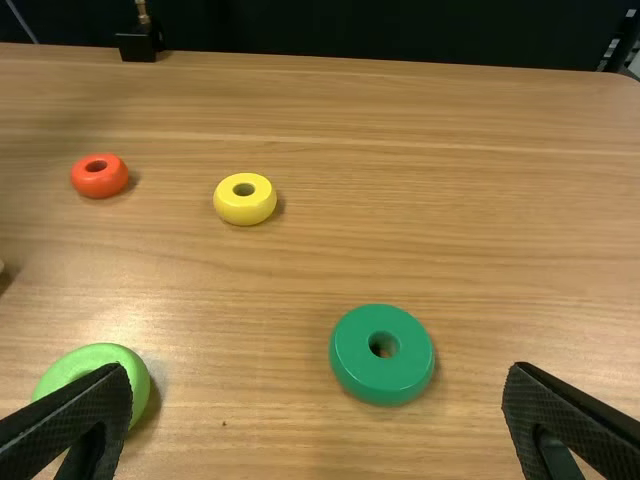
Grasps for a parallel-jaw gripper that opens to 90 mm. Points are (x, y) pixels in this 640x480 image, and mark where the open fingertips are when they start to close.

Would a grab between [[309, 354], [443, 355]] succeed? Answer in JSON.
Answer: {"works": true}

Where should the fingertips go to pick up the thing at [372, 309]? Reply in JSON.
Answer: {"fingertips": [[314, 336], [448, 386]]}

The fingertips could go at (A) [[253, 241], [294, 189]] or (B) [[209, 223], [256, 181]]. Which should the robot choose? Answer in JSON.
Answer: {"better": "B", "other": "slips"}

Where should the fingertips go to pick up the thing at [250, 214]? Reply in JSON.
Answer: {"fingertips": [[202, 209], [289, 201]]}

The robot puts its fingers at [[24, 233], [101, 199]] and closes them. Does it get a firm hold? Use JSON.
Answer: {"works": false, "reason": "finger_hits_object"}

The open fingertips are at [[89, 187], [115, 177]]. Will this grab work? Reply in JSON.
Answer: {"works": false, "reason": "too_narrow"}

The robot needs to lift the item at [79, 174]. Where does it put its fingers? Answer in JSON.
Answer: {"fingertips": [[61, 195], [142, 171]]}

